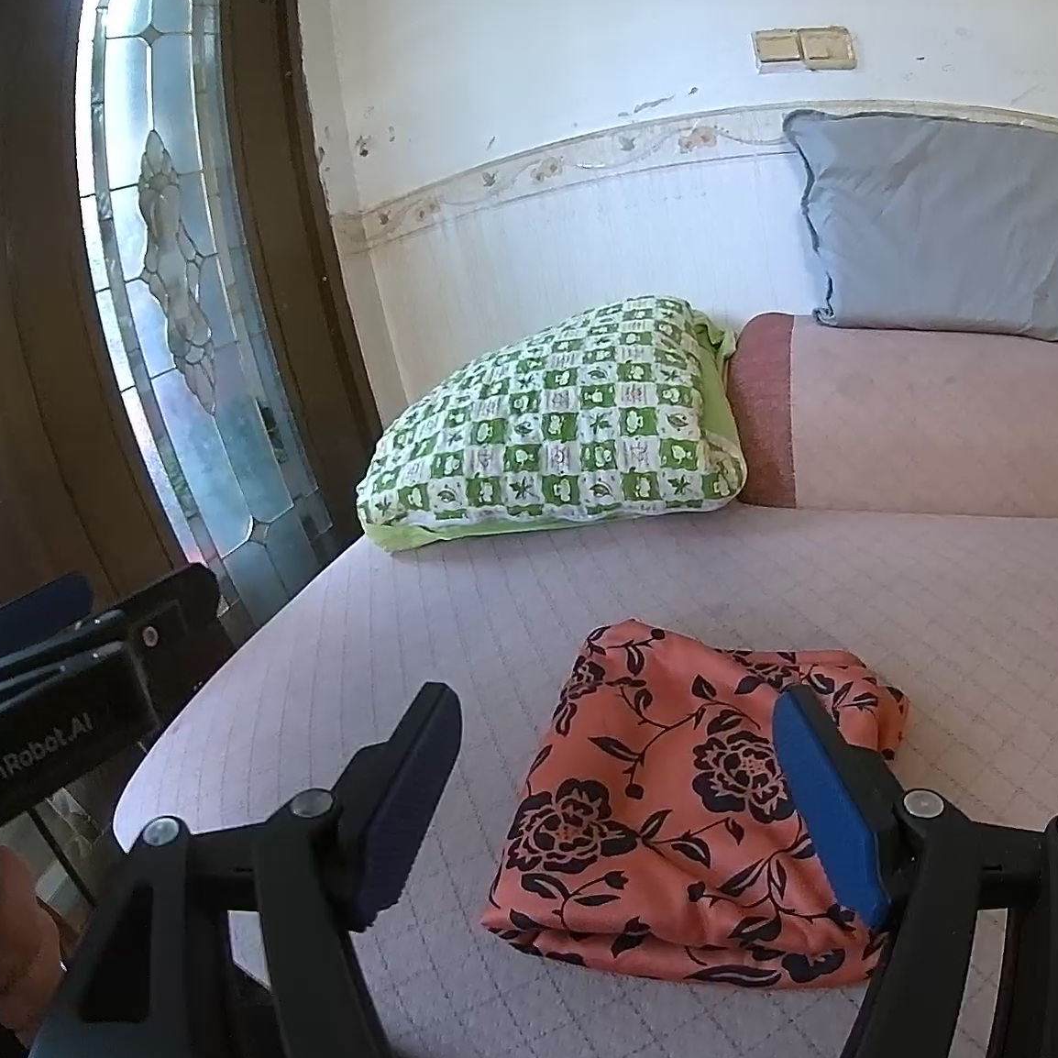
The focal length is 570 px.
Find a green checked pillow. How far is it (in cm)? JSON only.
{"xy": [603, 416], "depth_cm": 69.0}
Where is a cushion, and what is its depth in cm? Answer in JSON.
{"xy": [945, 225], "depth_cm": 64.3}
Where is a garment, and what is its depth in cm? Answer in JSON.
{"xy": [659, 850], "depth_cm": 28.7}
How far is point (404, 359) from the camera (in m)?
1.262
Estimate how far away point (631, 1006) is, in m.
0.234
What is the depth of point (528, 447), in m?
0.696
